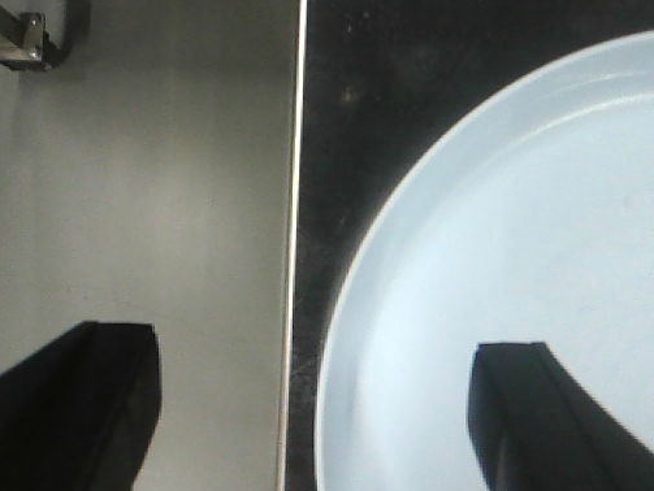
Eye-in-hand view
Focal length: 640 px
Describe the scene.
A pale, round plate-like object sits on a dark surface on the right, partly out of view. On the left is a smooth grey surface, divided from the dark one by a thin, light edge, with a small metal fitting in the top corner. Two black gripper fingers reach in from the bottom.
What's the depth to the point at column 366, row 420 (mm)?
~155 millimeters
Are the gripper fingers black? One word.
Yes
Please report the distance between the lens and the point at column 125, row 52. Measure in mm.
~1028 millimeters
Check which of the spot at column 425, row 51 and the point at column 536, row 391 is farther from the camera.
the spot at column 425, row 51
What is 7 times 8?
Fifty-six
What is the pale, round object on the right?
It looks like a plate or a shallow dish.
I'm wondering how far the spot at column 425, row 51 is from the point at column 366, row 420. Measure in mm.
~94 millimeters
